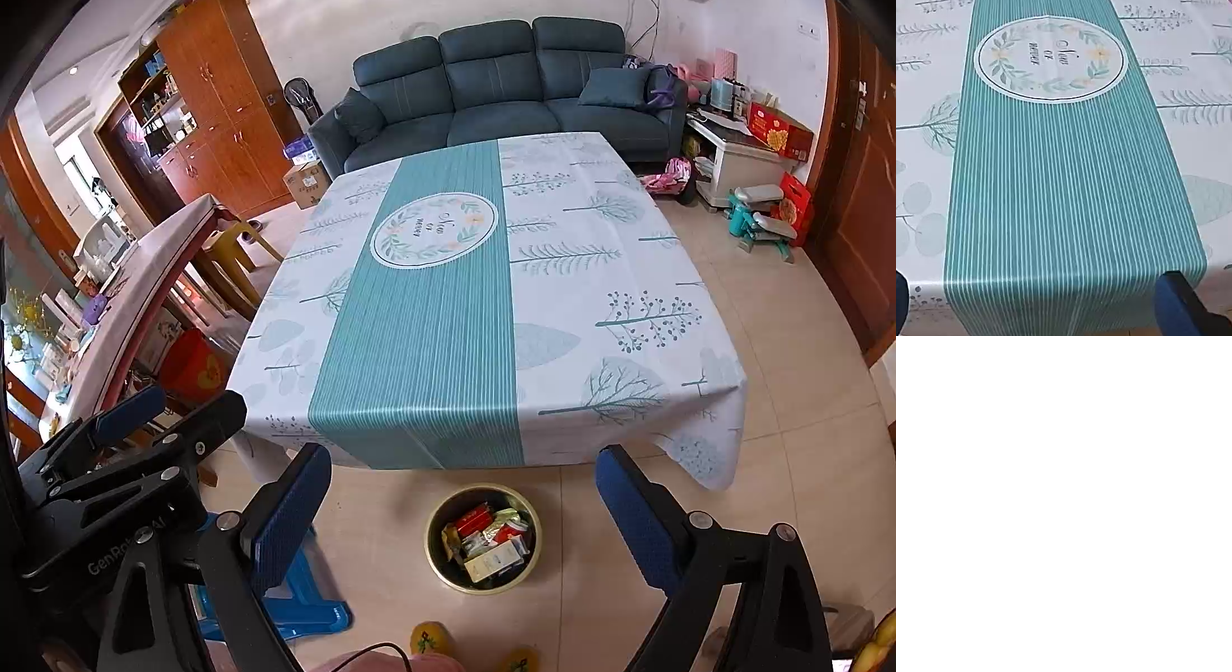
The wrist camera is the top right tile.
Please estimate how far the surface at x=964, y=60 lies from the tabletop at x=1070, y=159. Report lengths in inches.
9.6 inches
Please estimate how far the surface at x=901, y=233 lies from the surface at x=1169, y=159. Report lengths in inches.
11.7 inches
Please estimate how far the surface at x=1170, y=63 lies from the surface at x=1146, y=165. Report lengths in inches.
8.3 inches
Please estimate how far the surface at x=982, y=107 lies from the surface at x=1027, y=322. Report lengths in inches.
10.4 inches
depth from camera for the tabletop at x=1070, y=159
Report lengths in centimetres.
43.3 centimetres
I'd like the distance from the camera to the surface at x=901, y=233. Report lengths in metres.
0.364 metres
